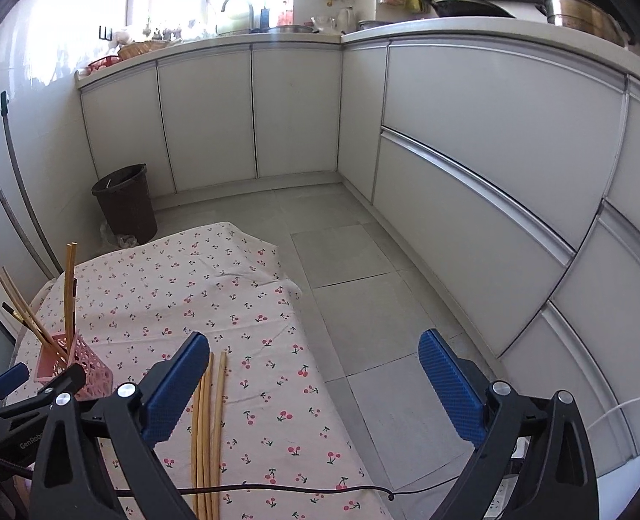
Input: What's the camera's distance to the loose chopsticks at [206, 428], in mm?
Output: 238 mm
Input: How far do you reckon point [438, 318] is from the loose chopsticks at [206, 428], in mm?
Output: 665 mm
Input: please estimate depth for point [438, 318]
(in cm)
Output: 70.1 cm
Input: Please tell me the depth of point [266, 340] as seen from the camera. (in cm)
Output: 34.8 cm
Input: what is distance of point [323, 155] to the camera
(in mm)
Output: 1217 mm
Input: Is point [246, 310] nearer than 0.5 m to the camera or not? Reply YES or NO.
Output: YES
